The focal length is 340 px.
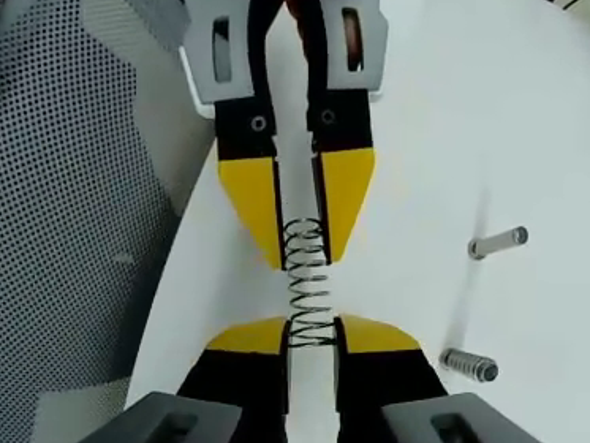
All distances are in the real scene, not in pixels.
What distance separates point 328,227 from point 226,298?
123 mm

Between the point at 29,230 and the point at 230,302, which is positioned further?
the point at 230,302

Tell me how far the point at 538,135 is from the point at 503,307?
167 millimetres

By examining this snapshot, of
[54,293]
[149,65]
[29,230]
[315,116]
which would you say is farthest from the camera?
[149,65]

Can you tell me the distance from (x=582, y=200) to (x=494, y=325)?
16.0 cm

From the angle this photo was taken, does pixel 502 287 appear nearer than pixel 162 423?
No

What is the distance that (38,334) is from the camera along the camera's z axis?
0.167 m

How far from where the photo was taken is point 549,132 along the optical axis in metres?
0.252

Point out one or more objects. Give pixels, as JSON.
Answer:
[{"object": "grey mesh chair", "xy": [19, 195]}]

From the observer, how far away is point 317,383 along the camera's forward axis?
0.677ft

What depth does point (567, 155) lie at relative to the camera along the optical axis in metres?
0.247

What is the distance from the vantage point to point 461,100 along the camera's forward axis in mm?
258

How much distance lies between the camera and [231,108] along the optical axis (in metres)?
0.114

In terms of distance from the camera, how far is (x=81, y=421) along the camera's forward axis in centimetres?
20.8

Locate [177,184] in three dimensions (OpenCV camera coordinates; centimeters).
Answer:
(-9.7, -2.9, 26.6)

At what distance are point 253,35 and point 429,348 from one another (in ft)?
0.718

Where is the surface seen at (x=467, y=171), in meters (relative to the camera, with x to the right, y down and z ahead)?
(0.138, -0.037, 0.242)

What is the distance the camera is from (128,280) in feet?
0.786
